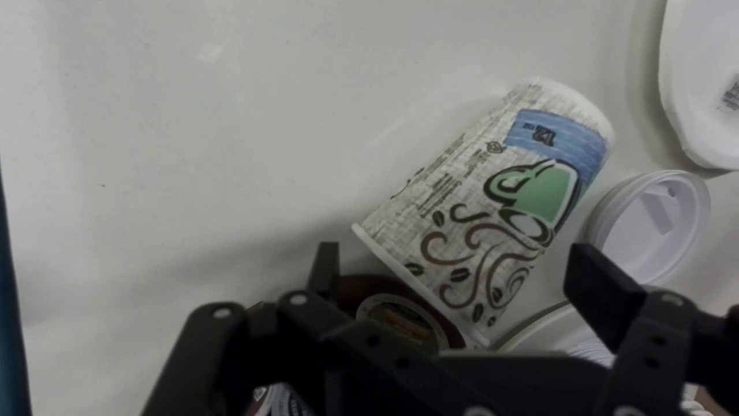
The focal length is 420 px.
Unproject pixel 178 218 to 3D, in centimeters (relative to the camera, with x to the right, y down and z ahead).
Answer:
(-9.4, 0.4, 20.7)

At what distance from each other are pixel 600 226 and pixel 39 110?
315 mm

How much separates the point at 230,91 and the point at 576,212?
0.763 ft

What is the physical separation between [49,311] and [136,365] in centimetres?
5.2

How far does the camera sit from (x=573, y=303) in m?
0.154

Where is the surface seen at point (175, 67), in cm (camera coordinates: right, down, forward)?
(-8.3, -6.1, 18.1)

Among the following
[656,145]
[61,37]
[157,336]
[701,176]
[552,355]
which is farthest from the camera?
[701,176]

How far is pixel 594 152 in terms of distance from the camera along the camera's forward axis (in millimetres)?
190

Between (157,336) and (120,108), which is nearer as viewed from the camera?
(120,108)

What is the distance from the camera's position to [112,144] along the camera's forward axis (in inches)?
7.27

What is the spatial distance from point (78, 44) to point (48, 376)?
6.55 inches

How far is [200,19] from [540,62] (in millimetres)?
174

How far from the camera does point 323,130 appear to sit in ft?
0.693

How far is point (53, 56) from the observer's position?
166mm

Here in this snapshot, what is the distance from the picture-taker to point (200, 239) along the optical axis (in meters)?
0.214

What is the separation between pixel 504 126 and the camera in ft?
0.628

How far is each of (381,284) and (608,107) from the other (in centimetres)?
17.7

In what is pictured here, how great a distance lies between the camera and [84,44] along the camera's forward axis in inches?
6.60

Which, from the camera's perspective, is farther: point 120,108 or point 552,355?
point 120,108

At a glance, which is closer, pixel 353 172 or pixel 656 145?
pixel 353 172

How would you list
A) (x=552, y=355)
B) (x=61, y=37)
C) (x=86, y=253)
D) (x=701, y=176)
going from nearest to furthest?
(x=552, y=355)
(x=61, y=37)
(x=86, y=253)
(x=701, y=176)

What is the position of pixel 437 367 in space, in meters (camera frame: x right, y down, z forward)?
(0.013, 0.030, 0.081)

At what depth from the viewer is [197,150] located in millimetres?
197
